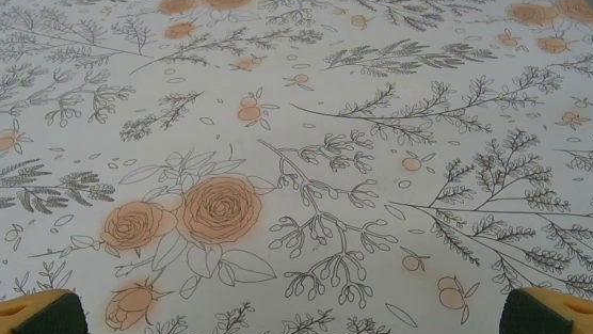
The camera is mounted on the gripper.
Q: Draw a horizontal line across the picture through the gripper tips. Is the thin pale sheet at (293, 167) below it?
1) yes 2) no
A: 2)
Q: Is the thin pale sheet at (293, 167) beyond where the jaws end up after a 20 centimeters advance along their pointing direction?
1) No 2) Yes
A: 1)
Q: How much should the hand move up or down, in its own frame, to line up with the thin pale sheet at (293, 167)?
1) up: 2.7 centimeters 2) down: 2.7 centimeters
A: 2)
